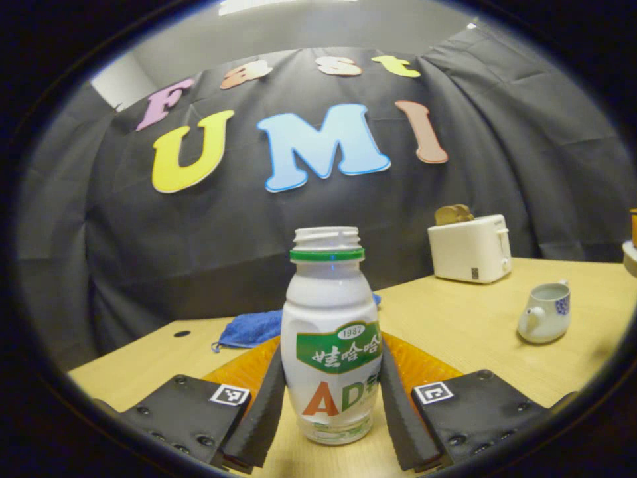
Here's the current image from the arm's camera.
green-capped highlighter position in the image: not in frame
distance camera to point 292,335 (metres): 0.095
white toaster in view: 1
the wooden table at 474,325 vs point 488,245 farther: point 488,245
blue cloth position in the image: 252,328
